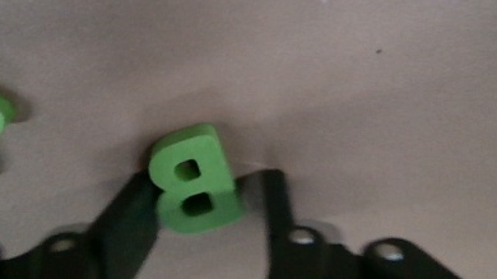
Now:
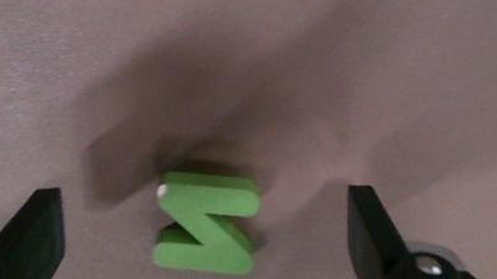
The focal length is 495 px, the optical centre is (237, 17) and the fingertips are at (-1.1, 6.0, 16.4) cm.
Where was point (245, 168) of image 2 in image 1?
[5, 88]
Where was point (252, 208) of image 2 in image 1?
out of view
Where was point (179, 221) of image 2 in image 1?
out of view
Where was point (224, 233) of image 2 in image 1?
out of view
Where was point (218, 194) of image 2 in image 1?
out of view
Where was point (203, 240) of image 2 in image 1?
out of view
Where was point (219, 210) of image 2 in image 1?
out of view
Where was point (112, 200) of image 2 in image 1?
out of view
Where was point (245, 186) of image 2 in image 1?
out of view
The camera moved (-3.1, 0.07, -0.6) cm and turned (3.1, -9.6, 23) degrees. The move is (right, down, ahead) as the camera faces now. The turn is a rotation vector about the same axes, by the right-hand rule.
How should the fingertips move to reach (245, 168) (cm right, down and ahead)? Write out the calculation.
In image 1: (5, 88)
Lens distortion: small
Without the rotation = (5, 88) rotated by (-3.1, 9.6, -23) degrees = (144, 176)
Parallax in x = 144 - 245 = -101 px
Pixels from centre = 144 - 237 = -93 px
Depth = (focal length * move right - pixels from centre * move ahead) / parallax = (495 * (-3.1) - (-93) * (-0.6)) / (-101) = (-1534.5 - 55.8) / (-101) = -1590.3 / (-101) = 15.7 cm
Right of the camera = (x - centre x) * depth / focal length = (245 - 237) * 15.7 / 495 = 0.3 cm
Down from the camera = (y - centre y) * depth / focal length = (168 - 17) * 15.7 / 495 = 4.8 cm
Offset = (right, down, depth) - fingertips = (0.3, 4.8, 15.7) - (-1.1, 6.0, 16.4) = (1.4, -1.2, -0.7) cm
Between the fingers? maybe
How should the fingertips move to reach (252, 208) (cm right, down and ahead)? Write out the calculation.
In image 1: out of view, so can't triangulate
Depth by eye ~ 15.0 cm
Right of the camera = (x - centre x) * depth / focal length = (252 - 237) * 15.0 / 495 = 0.5 cm
Down from the camera = (y - centre y) * depth / focal length = (208 - 17) * 15.0 / 495 = 5.8 cm
Offset = (right, down, depth) - fingertips = (0.5, 5.8, 15.0) - (-1.1, 6.0, 16.4) = (1.6, -0.2, -1.4) cm
Between the fingers? yes
